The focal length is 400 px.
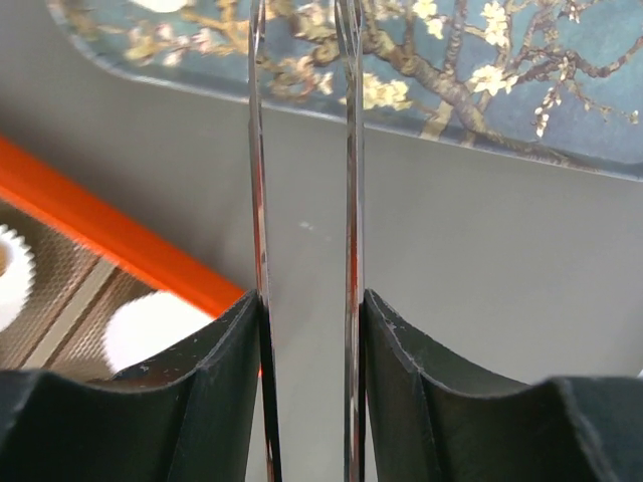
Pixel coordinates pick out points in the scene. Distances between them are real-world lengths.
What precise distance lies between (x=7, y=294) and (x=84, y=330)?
0.164 ft

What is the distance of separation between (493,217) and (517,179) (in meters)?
0.033

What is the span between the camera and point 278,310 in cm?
29.1

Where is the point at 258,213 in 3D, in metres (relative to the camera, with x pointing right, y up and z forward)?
(-0.042, 0.021, 0.264)

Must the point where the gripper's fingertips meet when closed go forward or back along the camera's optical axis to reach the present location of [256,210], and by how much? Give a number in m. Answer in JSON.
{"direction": "forward", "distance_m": 0.114}

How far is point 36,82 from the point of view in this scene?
21.4 cm

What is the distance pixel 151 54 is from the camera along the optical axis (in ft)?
0.723

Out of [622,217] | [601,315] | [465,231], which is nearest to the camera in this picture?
[465,231]

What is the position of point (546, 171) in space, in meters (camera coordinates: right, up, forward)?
(0.173, 0.056, 0.300)

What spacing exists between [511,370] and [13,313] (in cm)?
38.3

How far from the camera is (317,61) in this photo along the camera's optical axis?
239mm

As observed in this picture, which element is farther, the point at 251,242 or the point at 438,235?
the point at 438,235

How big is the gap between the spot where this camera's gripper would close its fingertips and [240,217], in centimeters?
13.0

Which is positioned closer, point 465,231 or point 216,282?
point 216,282

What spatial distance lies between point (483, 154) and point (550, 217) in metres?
0.084

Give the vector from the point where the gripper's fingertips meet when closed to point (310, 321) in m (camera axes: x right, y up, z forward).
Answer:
(-0.004, -0.039, 0.150)

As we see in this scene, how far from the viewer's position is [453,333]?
33.0 centimetres

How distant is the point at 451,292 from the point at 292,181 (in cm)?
15.7

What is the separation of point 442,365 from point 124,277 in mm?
226

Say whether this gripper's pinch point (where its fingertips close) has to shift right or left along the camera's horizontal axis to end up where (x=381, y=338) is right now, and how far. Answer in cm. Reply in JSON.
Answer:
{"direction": "right", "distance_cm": 1.9}

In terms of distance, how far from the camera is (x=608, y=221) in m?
0.328

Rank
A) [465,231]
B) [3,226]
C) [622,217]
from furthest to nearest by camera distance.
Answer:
[622,217] > [465,231] > [3,226]

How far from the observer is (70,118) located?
8.79 inches

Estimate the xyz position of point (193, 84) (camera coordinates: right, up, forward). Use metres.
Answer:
(-0.073, 0.091, 0.224)

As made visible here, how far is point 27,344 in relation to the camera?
24.8 centimetres

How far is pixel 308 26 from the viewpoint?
23.2cm

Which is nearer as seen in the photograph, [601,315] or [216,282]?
[216,282]
